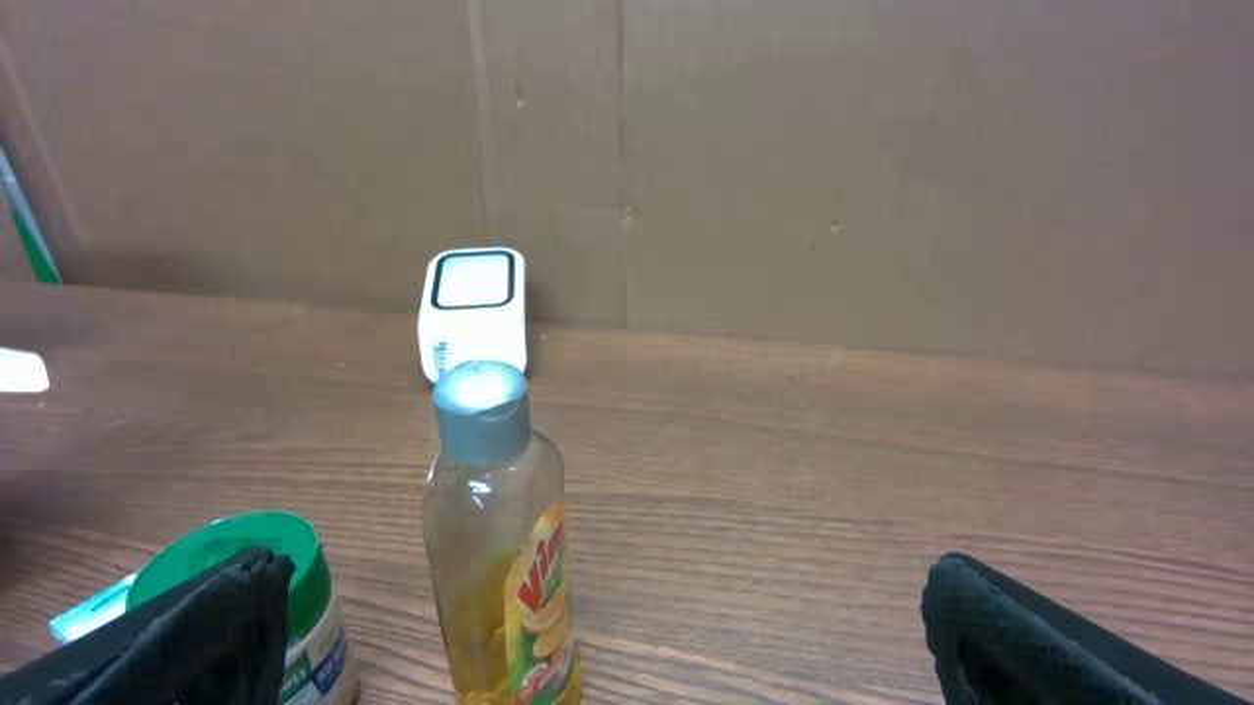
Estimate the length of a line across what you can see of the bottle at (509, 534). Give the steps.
True size ≈ 4.9 cm
Opposite edges: (424, 542), (562, 530)
Size in the image = √((562 - 424)² + (542 - 530)²) = 139 px
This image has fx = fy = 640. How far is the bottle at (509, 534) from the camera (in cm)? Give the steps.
Distance = focal length · true size / size in the image = 640 · 4.9 / 139 = 22.6 cm
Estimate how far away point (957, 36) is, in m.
0.476
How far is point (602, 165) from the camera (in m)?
0.598
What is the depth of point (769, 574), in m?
0.347
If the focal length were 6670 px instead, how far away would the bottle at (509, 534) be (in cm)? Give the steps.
Distance = focal length · true size / size in the image = 6670 · 4.9 / 139 = 235.1 cm
